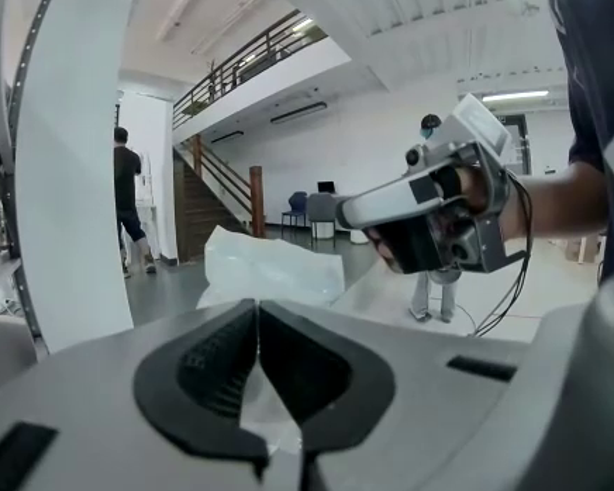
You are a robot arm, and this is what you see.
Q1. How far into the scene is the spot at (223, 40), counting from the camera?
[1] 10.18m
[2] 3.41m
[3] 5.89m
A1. [2]

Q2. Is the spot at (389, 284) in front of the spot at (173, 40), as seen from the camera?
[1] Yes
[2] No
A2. [1]

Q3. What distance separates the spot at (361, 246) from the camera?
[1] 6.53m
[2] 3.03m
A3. [2]

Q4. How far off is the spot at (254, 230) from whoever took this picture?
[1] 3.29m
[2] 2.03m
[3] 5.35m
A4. [1]

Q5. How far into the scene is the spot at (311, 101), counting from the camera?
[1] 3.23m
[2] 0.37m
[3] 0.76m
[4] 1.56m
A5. [1]

